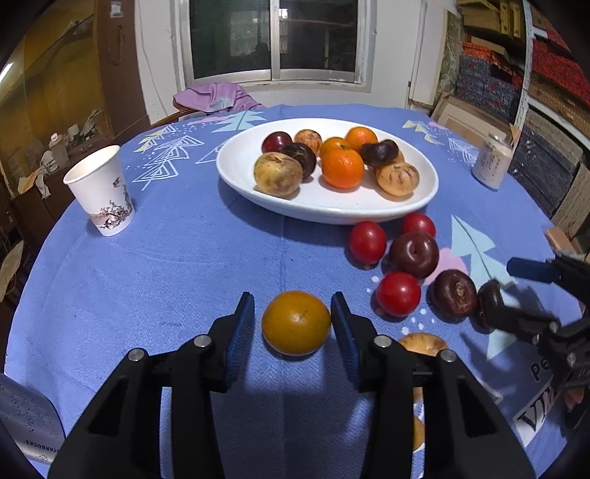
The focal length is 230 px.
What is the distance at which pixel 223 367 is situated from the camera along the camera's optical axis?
68mm

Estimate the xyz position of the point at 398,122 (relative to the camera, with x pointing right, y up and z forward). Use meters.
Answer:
(0.264, 0.295, 0.456)

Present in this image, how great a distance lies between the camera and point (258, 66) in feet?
3.537

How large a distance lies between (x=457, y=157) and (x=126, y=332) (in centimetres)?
57.0

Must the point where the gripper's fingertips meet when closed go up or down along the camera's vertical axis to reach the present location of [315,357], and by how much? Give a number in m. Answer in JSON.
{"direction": "down", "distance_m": 0.035}

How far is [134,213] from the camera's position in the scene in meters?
0.219

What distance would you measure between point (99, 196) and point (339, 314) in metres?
0.234

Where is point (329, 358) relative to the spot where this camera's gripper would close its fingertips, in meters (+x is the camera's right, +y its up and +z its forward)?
(0.023, -0.035, -0.007)

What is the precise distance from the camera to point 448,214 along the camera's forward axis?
8.63 inches

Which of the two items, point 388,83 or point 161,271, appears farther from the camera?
point 388,83

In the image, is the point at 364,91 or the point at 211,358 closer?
the point at 211,358

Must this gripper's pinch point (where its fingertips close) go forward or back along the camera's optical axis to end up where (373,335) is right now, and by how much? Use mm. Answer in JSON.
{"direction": "back", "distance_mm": 47}

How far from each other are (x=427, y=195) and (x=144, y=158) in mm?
434

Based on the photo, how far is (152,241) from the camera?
18.9 centimetres

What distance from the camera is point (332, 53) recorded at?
3.414 ft

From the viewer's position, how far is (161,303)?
0.145m

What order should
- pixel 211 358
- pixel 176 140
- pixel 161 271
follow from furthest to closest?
pixel 176 140 > pixel 161 271 > pixel 211 358

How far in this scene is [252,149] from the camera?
0.923ft

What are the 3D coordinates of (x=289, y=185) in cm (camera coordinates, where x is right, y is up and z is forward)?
(-0.2, 5.1, 19.8)

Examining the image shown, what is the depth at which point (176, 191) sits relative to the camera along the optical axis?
24.9cm

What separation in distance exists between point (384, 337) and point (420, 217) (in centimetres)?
13.1

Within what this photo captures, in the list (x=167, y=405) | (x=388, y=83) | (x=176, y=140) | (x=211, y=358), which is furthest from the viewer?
(x=388, y=83)

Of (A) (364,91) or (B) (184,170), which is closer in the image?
(B) (184,170)

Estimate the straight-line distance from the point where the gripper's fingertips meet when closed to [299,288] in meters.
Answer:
0.028

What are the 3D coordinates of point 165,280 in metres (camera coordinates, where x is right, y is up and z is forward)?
(-0.100, -0.030, 0.159)

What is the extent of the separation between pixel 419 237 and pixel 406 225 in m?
0.030

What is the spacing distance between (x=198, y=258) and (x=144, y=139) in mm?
422
